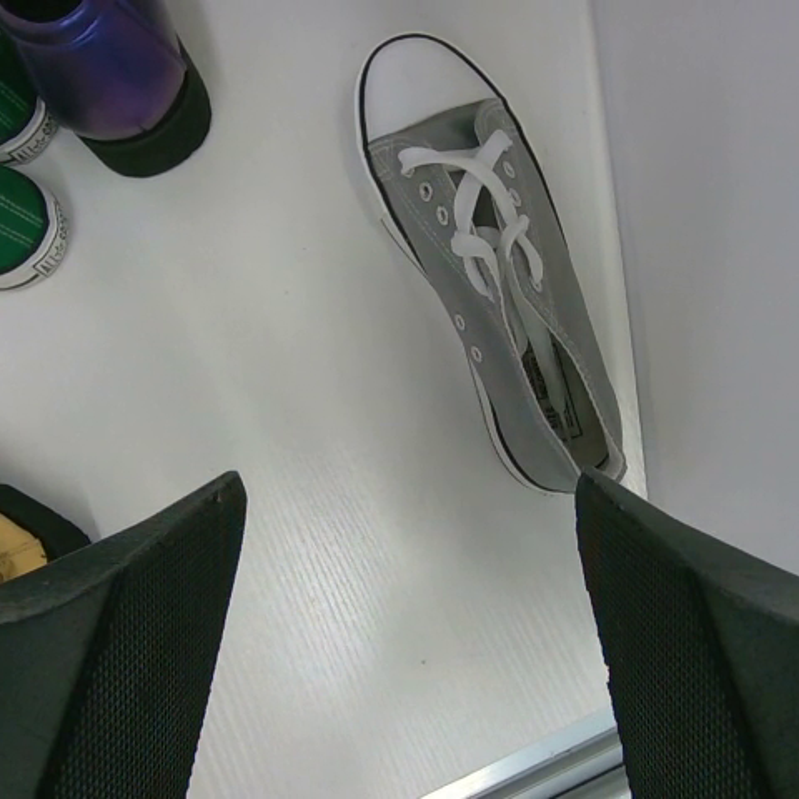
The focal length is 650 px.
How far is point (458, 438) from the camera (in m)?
0.352
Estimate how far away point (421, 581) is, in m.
0.346
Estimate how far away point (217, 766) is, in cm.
33.8
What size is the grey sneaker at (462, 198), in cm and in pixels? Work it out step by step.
Real size ≈ 25.0 cm
Endpoints: (403, 35), (569, 491)
Size in pixels = √((569 - 403)² + (491 - 35)²) = 485 px
